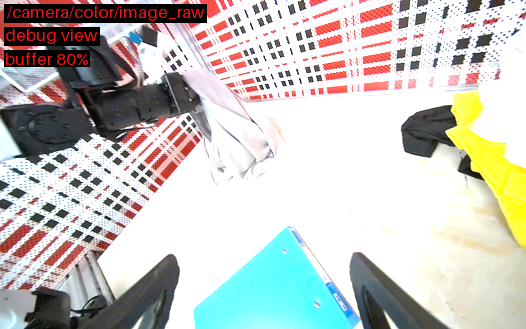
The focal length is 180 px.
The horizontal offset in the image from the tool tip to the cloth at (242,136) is 5.1 cm to the left.
